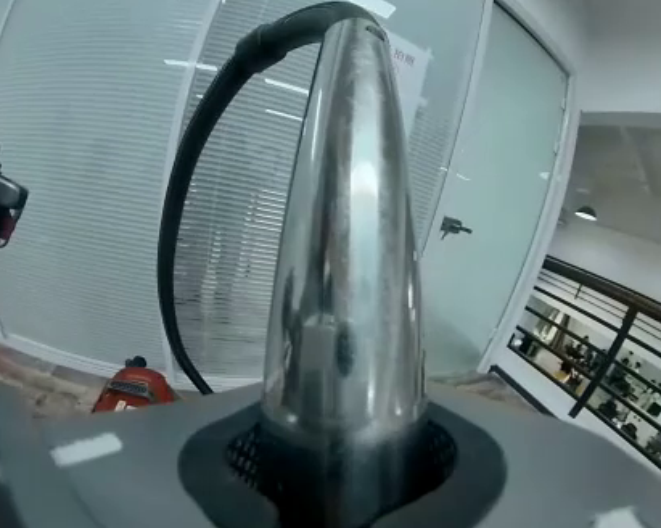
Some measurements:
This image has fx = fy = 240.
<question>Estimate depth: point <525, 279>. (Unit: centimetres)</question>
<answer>139.9</answer>
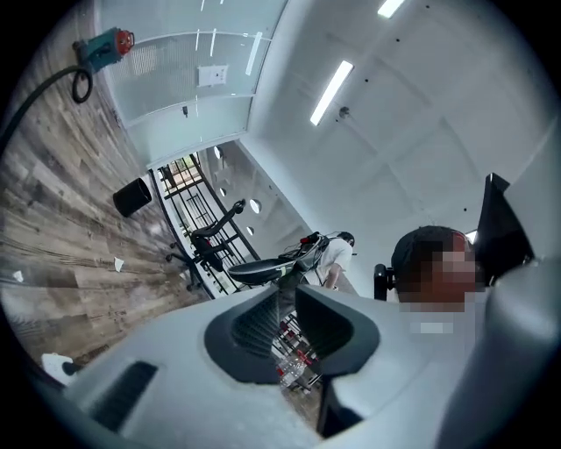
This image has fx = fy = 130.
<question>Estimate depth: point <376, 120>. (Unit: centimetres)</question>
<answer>192.5</answer>
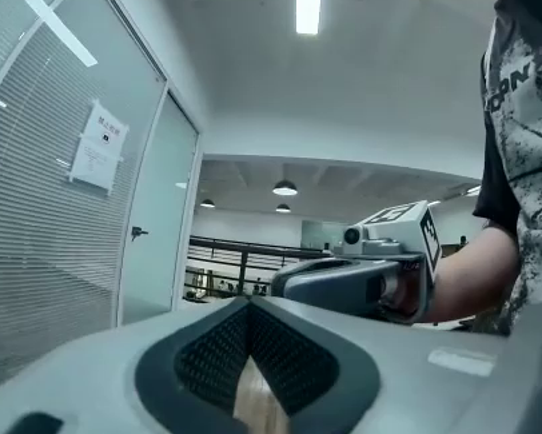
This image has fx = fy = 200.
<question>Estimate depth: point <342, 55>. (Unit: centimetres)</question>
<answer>237.9</answer>
